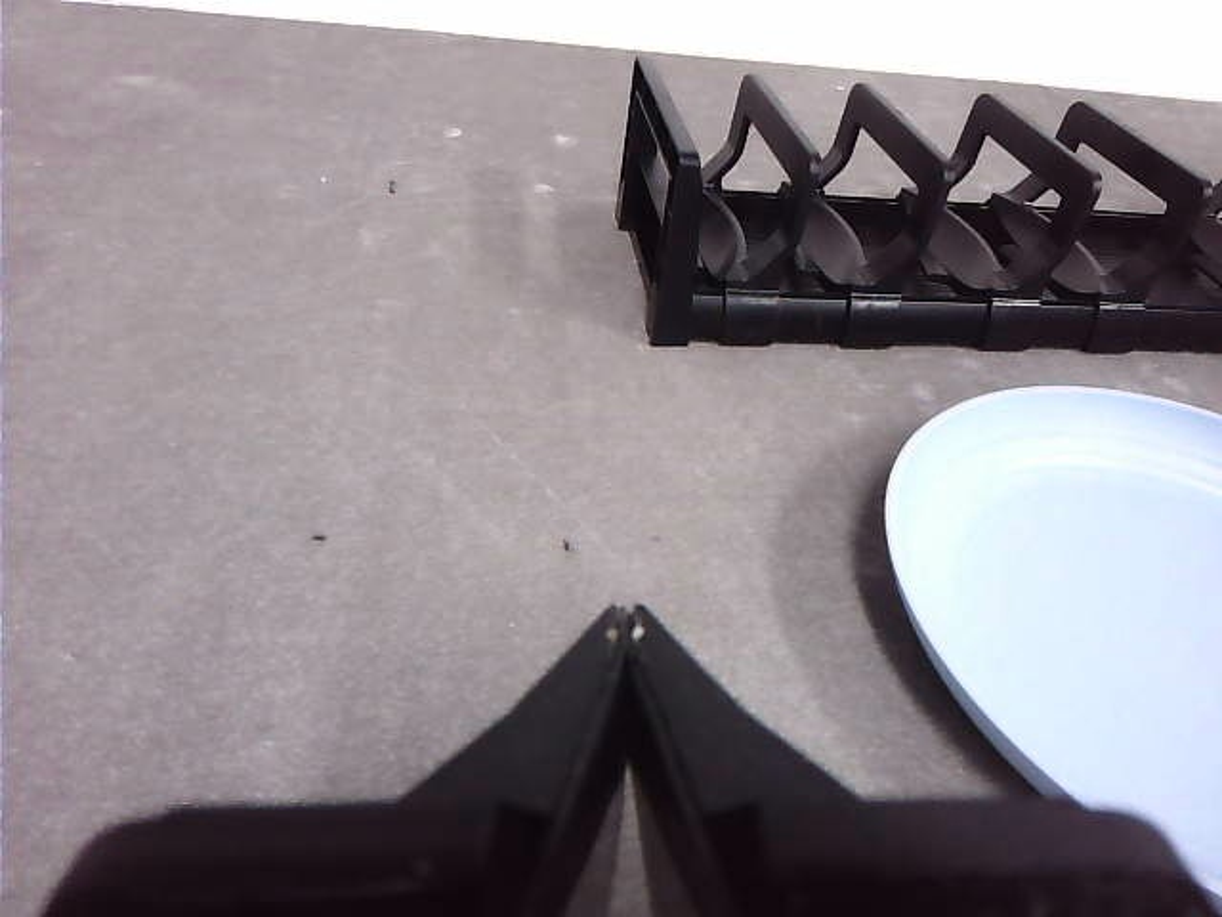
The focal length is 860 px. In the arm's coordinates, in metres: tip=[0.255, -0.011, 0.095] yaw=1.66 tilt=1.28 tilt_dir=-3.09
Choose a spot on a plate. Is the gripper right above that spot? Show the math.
Plate: pixel (1054, 514)
Spot straight below the gripper: (576, 908)
Error right in the picture ≈ 0.157 m
Error up in the picture ≈ 0.137 m
Picture right, in the arm's axes = (cos(yaw), sin(yaw)) = (cos(1.66), sin(1.66)) = (-0.089, 0.996)
Picture up, in the arm's axes = (-sin(yaw), cos(yaw)) = (-0.996, -0.089)
Move = error right · picture right + error up · picture up = 0.157 · (-0.089, 0.996) + 0.137 · (-0.996, -0.089) = (-0.150, 0.144) m
Target = tip + move = (0.255, -0.011) + (-0.150, 0.144) = (0.105, 0.133) m
Length of the move = √((-0.150)² + 0.144²) = 0.208 m
Lined up (within 0.02 m)? 0.208 ≥ 0.02, so no
